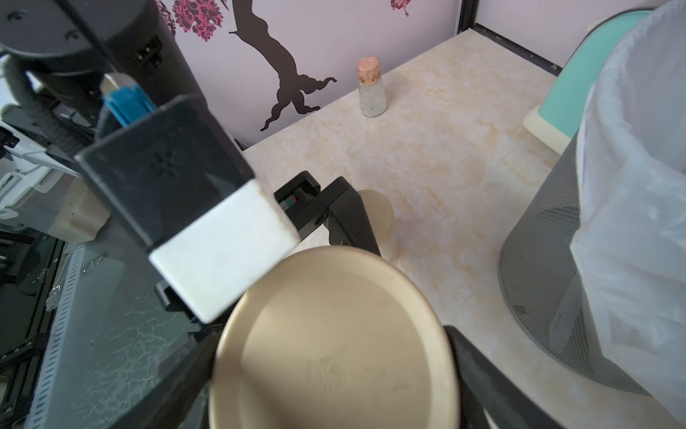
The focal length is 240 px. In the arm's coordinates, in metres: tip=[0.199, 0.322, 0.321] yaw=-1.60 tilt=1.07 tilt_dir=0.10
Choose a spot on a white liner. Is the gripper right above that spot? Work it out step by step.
White liner: pixel (594, 260)
Going straight down, the gripper lands at: (336, 343)
Offset right in the image ≈ 0.141 m
Offset up in the image ≈ 0.044 m
Image right, in the arm's axes = (cos(yaw), sin(yaw)) = (cos(-1.60), sin(-1.60)) = (-0.029, -1.000)
Image up, in the arm's axes = (-sin(yaw), cos(yaw)) = (1.000, -0.029)
Move = offset right × image right + offset up × image up = 0.141 × (-0.029, -1.000) + 0.044 × (1.000, -0.029) = (0.040, -0.142) m
New position = tip + move = (0.199, 0.322) + (0.040, -0.142) = (0.239, 0.180) m
Length of the move = √(0.040² + (-0.142)²) = 0.148 m
Lined up (within 0.02 m)? 0.148 ≥ 0.02, so no
